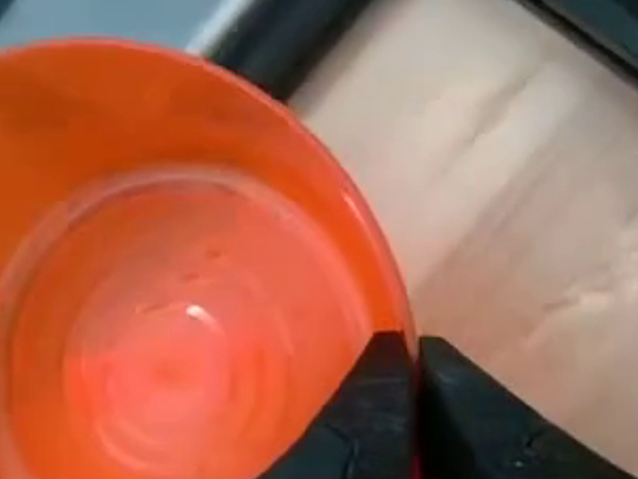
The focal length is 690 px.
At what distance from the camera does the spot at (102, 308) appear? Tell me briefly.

Looking through the camera, the spot at (102, 308) is about 14.5 cm away.

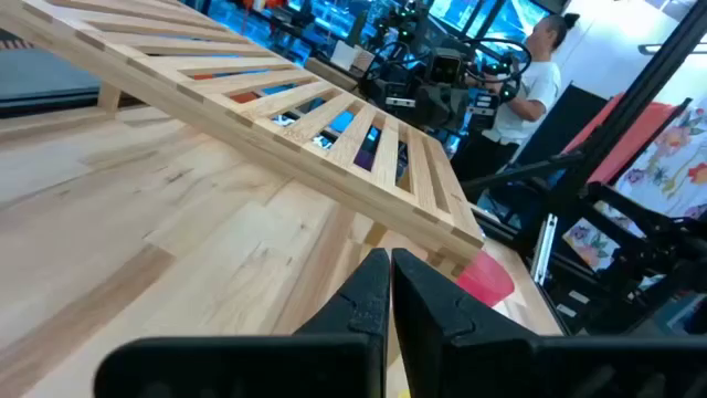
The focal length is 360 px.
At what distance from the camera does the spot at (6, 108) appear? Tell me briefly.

Looking through the camera, the spot at (6, 108) is about 37.8 cm away.

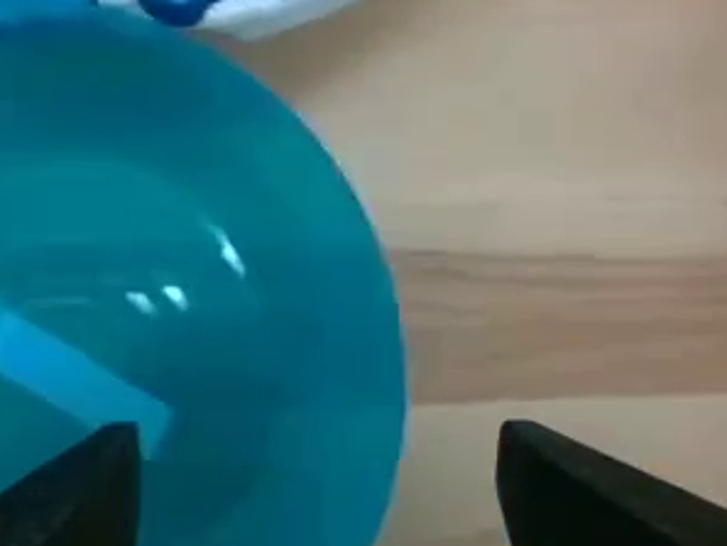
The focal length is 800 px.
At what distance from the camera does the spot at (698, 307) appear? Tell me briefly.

Looking through the camera, the spot at (698, 307) is about 20.1 cm away.

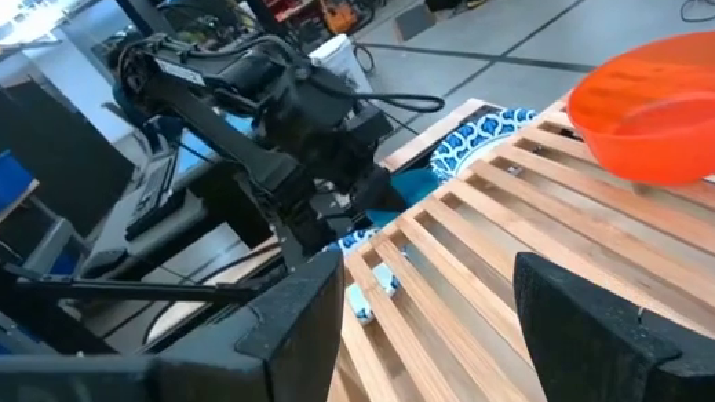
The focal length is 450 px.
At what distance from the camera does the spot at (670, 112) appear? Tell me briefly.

Looking through the camera, the spot at (670, 112) is about 30.6 cm away.

